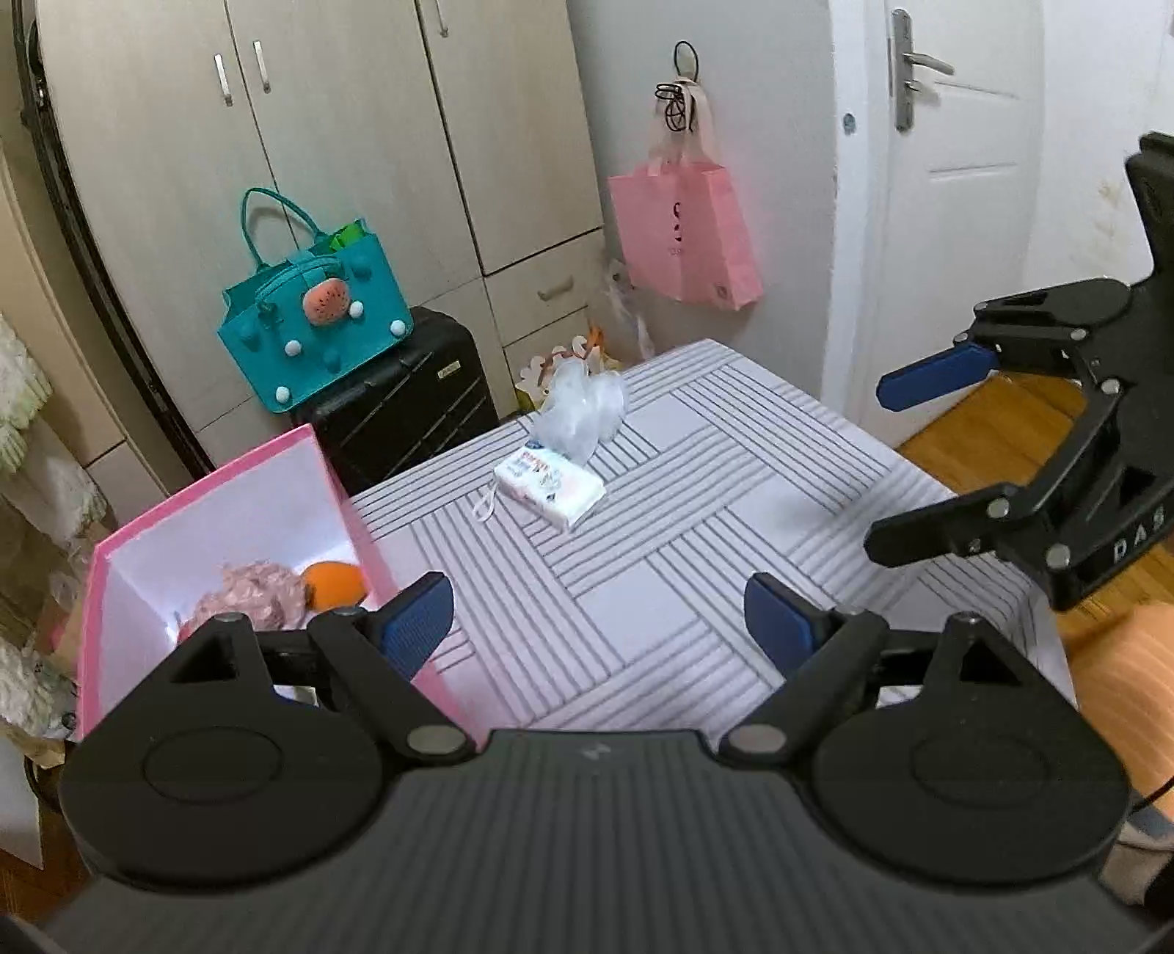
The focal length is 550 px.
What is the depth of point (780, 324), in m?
0.975
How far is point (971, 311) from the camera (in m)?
1.128
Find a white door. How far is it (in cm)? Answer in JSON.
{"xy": [954, 184], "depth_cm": 83.9}
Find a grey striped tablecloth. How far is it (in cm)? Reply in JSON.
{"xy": [660, 610], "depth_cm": 32.8}
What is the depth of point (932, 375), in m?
0.201
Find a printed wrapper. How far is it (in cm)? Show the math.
Pixel: (551, 483)
Edge pixels: (530, 510), (565, 458)
Apparent span = sqrt((565 - 530)**2 + (510 - 458)**2) = 63 px
Physical span ~ 4.7 cm
Depth = focal length * physical span / apparent span = 550 * 4.7 / 63 = 41.0 cm
